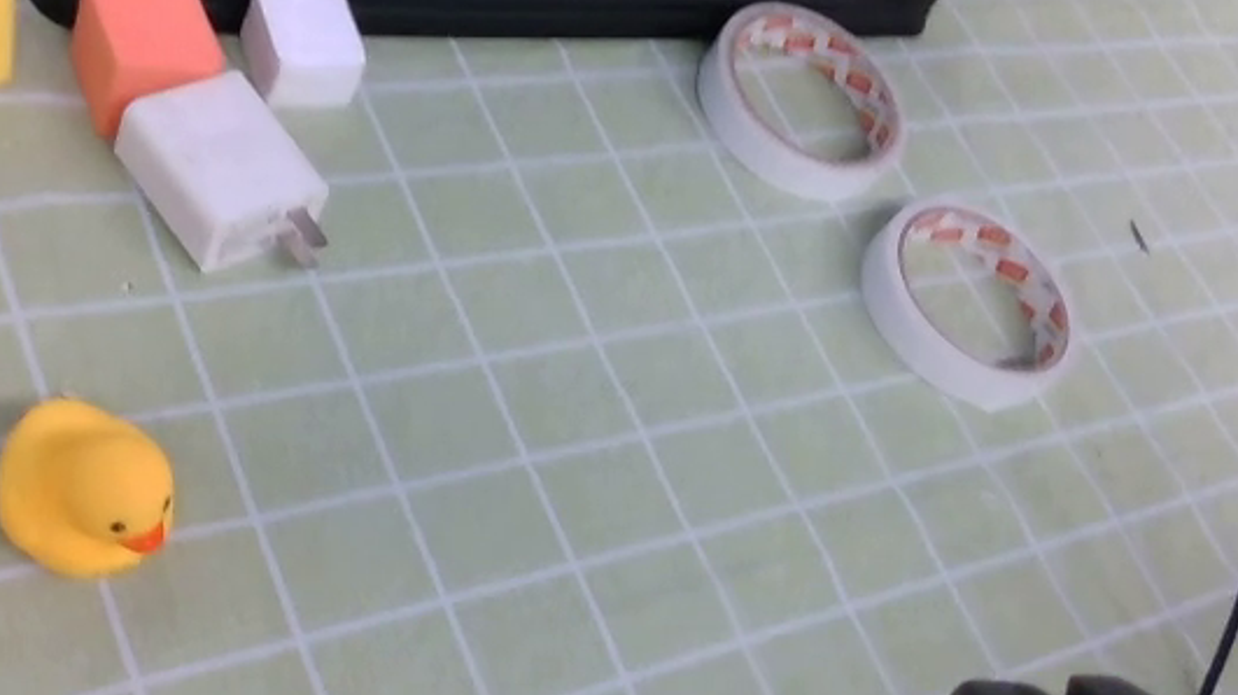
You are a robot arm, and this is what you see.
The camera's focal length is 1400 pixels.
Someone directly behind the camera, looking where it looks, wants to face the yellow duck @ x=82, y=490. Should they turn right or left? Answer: left
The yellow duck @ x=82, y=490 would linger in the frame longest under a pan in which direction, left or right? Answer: left
